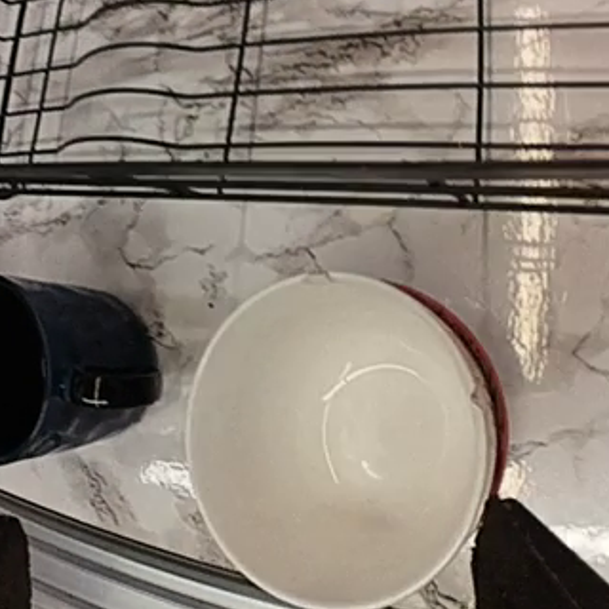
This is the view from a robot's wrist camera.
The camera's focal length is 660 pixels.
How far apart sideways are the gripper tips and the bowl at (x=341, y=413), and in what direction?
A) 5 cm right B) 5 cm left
A) 5 cm right
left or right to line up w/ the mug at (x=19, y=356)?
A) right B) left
B) left
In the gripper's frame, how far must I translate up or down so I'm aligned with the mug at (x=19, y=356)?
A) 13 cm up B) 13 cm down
B) 13 cm down
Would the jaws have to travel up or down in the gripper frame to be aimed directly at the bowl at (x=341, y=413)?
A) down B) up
A) down
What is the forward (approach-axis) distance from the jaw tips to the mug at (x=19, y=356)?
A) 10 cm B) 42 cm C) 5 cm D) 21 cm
D) 21 cm
